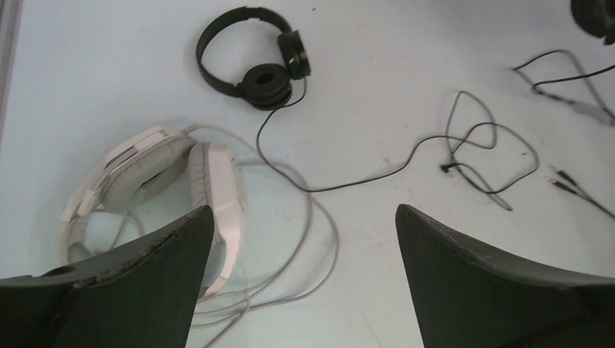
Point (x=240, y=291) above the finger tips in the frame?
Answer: no
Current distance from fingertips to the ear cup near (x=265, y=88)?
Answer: 30.9 cm
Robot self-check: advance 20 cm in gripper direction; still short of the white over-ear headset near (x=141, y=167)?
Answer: no
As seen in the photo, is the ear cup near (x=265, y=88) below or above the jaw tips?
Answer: above
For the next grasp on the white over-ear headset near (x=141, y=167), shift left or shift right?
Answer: left
